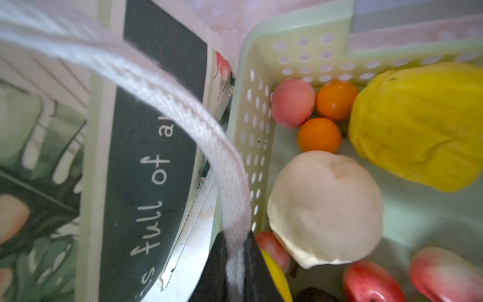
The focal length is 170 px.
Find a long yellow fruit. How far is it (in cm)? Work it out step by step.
Position in the image: (416, 125)
Edges: (416, 68), (416, 181)
Apparent span = 181 - 68 = 113 px
True span ~ 6.0 cm
Distance from the camera = focal length * true span / apparent span = 170 * 6.0 / 113 = 9.0 cm
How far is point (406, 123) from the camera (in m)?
0.091
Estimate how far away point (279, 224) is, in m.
0.114
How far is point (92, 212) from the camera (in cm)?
8.6
